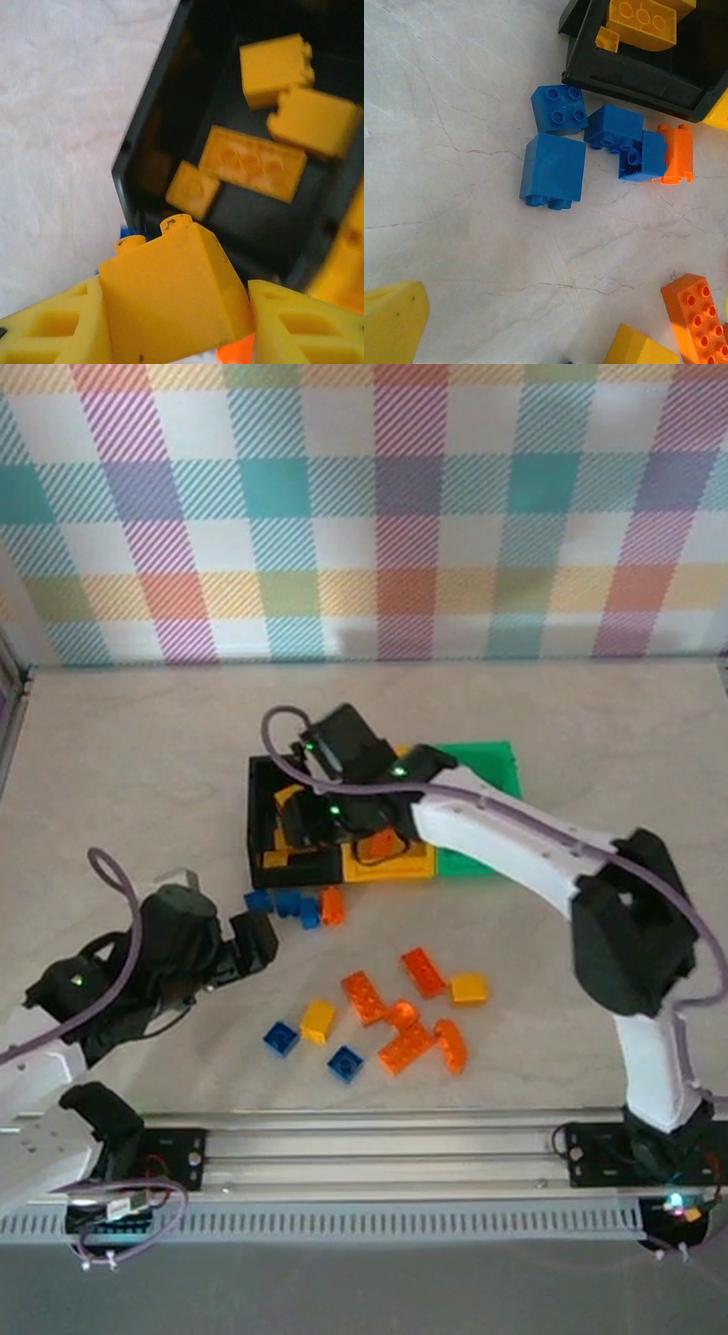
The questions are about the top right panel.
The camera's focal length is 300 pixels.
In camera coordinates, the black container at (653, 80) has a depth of 205 millimetres.
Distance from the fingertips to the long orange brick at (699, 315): 171 millimetres.
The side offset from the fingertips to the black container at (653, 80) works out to 55 millimetres to the right.
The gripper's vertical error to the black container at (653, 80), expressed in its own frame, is 46 millimetres up.
